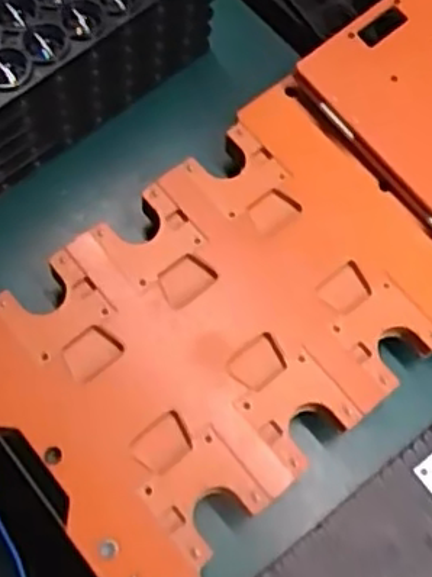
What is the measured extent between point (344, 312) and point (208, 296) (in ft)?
0.23

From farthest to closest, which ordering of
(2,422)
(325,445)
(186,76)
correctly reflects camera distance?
1. (186,76)
2. (325,445)
3. (2,422)

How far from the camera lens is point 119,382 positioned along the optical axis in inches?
16.11

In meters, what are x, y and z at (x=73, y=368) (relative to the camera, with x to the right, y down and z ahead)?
(-0.069, 0.038, 0.410)

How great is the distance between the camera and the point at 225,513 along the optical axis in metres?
0.43

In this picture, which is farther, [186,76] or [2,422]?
[186,76]

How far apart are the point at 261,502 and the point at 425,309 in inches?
4.90

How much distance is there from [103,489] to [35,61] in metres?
0.21

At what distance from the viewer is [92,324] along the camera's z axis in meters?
0.41

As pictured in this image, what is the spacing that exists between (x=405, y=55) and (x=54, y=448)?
0.27 metres

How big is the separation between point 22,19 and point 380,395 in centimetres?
25.7

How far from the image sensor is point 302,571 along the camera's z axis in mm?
420

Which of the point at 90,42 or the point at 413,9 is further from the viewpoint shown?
the point at 413,9

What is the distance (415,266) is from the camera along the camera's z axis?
43.2cm

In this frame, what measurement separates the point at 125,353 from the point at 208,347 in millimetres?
41

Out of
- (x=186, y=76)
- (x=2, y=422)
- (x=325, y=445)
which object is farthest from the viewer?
(x=186, y=76)

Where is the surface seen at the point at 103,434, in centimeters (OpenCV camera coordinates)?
(-5.3, 6.7, 39.9)

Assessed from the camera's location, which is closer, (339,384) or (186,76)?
(339,384)

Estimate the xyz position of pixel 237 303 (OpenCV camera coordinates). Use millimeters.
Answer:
(11, 7, 425)

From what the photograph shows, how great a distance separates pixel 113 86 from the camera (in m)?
0.46

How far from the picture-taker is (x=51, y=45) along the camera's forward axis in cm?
40.4

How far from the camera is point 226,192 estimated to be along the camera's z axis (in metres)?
0.44

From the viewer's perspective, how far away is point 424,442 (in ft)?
1.44
